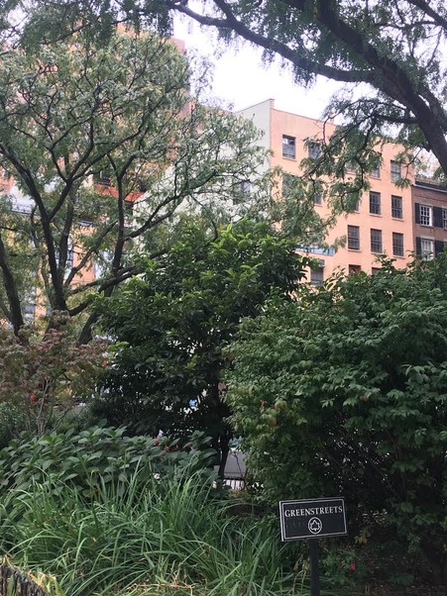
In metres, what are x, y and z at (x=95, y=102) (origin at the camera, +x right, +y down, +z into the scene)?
(-2.51, -3.84, 13.27)

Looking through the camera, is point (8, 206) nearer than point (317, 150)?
No

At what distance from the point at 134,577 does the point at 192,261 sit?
514 cm

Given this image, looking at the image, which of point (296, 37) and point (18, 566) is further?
point (296, 37)

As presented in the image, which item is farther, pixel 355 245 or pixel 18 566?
pixel 355 245

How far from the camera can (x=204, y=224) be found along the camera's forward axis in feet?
54.4

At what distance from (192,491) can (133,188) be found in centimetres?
1223

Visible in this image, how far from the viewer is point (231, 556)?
5.35 metres

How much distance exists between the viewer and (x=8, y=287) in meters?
15.3

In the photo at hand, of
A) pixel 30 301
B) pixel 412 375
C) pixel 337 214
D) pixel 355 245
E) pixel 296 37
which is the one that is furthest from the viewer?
pixel 355 245

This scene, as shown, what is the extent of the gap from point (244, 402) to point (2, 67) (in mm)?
9670

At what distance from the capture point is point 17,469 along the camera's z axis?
753 centimetres

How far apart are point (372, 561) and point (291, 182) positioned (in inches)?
344

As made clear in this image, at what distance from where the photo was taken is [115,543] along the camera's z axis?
539cm

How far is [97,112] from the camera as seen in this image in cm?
1355

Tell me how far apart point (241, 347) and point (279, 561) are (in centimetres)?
192

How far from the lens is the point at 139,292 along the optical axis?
31.2 ft

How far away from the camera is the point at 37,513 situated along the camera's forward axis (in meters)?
6.04

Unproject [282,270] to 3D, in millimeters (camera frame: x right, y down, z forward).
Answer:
(828, -377, 9210)

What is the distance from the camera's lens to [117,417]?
9555 millimetres

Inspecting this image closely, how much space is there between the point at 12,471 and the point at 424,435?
494cm

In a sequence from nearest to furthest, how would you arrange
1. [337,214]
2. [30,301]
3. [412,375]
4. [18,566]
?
[412,375] → [18,566] → [337,214] → [30,301]

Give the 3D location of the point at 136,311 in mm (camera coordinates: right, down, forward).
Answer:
(-1233, 192, 9422)
